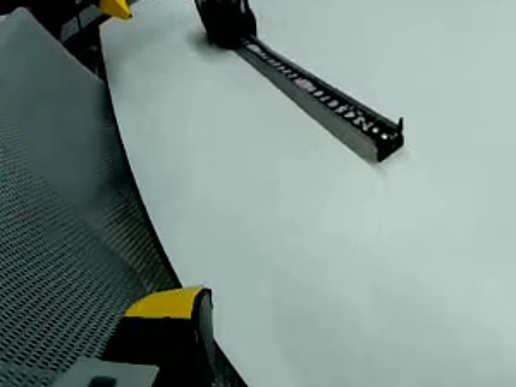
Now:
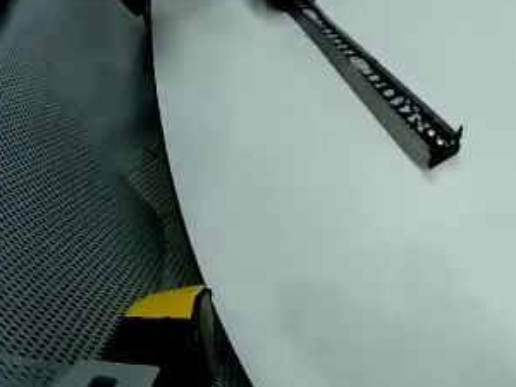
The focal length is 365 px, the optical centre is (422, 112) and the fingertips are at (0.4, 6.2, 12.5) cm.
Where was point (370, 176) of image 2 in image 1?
[325, 177]
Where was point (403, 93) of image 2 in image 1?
[346, 102]
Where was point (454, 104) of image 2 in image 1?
[394, 105]
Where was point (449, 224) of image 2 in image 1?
[404, 208]
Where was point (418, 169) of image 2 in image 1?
[368, 164]
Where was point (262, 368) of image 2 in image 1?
[256, 374]
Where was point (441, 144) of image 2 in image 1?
[386, 138]
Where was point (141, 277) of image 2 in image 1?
[129, 303]
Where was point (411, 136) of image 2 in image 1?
[358, 136]
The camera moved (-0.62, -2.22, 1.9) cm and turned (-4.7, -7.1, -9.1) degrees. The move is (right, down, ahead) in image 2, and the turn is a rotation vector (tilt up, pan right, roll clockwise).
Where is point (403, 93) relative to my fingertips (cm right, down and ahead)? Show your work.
Same point in image 1: (346, 102)
Lens distortion: small
Without the rotation = (346, 102) rotated by (4.7, 7.1, 9.1) degrees = (397, 64)
Disparity in y = 64 - 93 = -29 px
Pixels from centre = 64 - 112 = -48 px
Depth = (focal length * move down - pixels from centre * move ahead) / disparity = (365 * (-2.22) - (-48) * 1.9) / (-29) = (-810.3 - (-91.2)) / (-29) = -719.1 / (-29) = 24.8 cm
Right of the camera = (x - centre x) * depth / focal length = (403 - 422) * 24.8 / 365 = -1.3 cm
Down from the camera = (y - centre y) * depth / focal length = (93 - 112) * 24.8 / 365 = -1.3 cm
Offset = (right, down, depth) - fingertips = (-1.3, -1.3, 24.8) - (0.4, 6.2, 12.5) = (-1.7, -7.5, 12.3) cm
Between the fingers? no
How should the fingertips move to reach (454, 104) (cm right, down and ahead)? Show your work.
Same point in image 1: (394, 105)
Lens distortion: small
Without the rotation = (394, 105) rotated by (4.7, 7.1, 9.1) degrees = (443, 74)
Disparity in y = 74 - 104 = -30 px
Pixels from centre = 74 - 112 = -38 px
Depth = (focal length * move down - pixels from centre * move ahead) / disparity = (365 * (-2.22) - (-38) * 1.9) / (-30) = (-810.3 - (-72.2)) / (-30) = -738.1 / (-30) = 24.6 cm
Right of the camera = (x - centre x) * depth / focal length = (454 - 422) * 24.6 / 365 = 2.2 cm
Down from the camera = (y - centre y) * depth / focal length = (104 - 112) * 24.6 / 365 = -0.5 cm
Offset = (right, down, depth) - fingertips = (2.2, -0.5, 24.6) - (0.4, 6.2, 12.5) = (1.8, -6.7, 12.1) cm
Between the fingers? no
